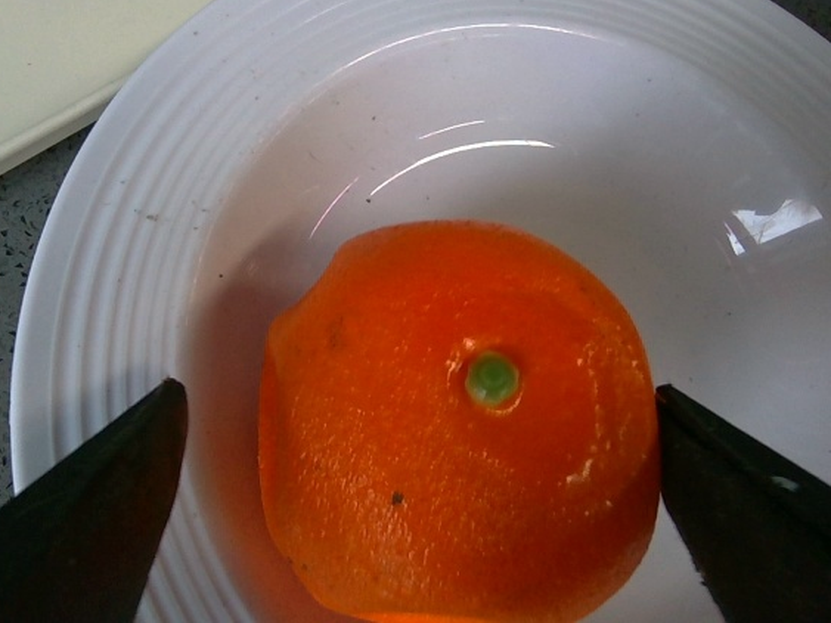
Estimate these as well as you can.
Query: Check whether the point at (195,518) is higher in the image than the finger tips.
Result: no
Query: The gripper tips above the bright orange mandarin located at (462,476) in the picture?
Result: yes
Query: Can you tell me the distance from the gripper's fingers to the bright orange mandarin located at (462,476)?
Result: 0.8 inches
